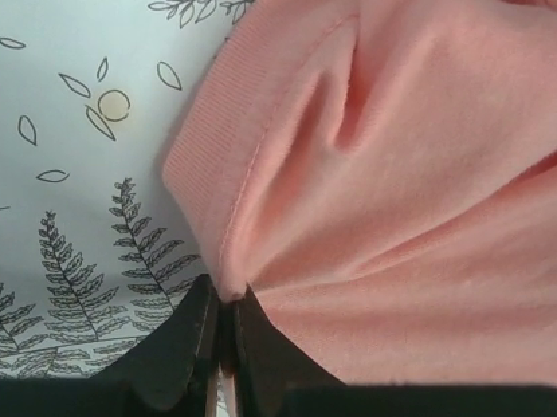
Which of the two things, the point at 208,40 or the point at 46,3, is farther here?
the point at 208,40

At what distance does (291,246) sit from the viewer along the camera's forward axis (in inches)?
5.77

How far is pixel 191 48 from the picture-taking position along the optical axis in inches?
4.67

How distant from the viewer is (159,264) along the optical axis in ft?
0.469

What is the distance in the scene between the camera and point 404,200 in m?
0.149

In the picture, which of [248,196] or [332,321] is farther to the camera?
[332,321]

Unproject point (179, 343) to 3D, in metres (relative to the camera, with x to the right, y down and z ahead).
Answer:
(-0.018, 0.024, 0.092)

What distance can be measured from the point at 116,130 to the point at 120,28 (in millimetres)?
23

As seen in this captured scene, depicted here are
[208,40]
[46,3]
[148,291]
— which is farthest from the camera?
[148,291]

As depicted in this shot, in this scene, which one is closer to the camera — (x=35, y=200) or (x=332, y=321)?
(x=35, y=200)

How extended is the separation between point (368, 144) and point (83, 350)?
3.81 inches

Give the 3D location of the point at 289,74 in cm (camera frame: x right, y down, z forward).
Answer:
(0.2, -3.1, 12.3)

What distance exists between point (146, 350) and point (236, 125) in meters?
0.059

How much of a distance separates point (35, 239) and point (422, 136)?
10.0 cm

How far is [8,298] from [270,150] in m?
0.075

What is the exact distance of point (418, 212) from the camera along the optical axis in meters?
0.153

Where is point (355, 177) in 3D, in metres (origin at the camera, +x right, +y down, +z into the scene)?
(0.020, -0.008, 0.140)

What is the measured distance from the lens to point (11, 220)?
116 mm

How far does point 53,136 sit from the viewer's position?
0.112 meters

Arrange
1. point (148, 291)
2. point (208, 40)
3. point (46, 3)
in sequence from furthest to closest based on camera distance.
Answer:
1. point (148, 291)
2. point (208, 40)
3. point (46, 3)

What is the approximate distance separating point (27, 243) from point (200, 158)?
0.152 ft

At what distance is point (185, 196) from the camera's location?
0.129 metres

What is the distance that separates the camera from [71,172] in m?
0.118
